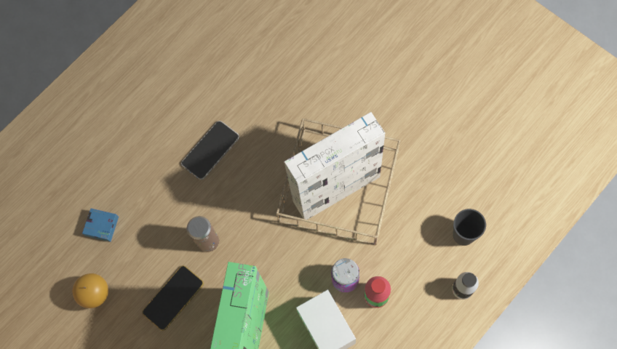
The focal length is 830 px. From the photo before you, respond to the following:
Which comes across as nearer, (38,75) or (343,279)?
(343,279)

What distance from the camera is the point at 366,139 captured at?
1.691 metres

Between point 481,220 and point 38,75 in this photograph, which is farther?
point 38,75

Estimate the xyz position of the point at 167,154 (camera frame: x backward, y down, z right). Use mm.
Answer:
(-2018, -48, -340)

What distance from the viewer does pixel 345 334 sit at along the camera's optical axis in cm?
177.4

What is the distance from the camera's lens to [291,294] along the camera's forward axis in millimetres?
1900

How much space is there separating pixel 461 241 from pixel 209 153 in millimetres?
629

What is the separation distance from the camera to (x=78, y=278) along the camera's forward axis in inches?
73.72

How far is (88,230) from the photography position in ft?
6.369

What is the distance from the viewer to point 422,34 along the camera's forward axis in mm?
2085

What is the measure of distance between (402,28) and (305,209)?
0.553m

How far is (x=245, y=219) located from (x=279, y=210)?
112 millimetres

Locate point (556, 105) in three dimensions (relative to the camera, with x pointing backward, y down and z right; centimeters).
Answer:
(-201.1, -16.7, 59.8)

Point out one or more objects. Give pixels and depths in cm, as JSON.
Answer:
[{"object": "can", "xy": [203, 233], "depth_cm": 181.4}, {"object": "box", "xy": [336, 166], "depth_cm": 170.9}]

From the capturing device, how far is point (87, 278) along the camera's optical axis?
73.35 inches

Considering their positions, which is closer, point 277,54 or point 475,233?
point 475,233

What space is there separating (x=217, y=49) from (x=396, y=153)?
0.538 m

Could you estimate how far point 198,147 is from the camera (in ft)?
6.597
